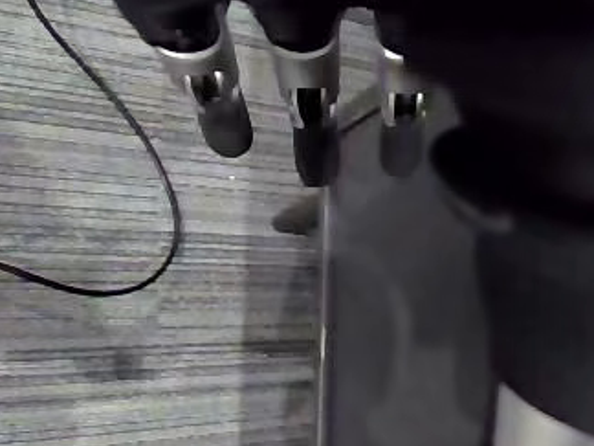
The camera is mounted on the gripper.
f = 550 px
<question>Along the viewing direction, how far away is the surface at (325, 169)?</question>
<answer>~18.2 cm</answer>
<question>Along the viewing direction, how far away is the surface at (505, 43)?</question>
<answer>~5.6 cm</answer>
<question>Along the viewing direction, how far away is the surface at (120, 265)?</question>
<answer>~58.6 cm</answer>
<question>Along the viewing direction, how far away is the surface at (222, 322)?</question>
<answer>~60.9 cm</answer>
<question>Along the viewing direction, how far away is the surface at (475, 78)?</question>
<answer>~6.1 cm</answer>
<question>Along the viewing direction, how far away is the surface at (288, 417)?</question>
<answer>~62.1 cm</answer>
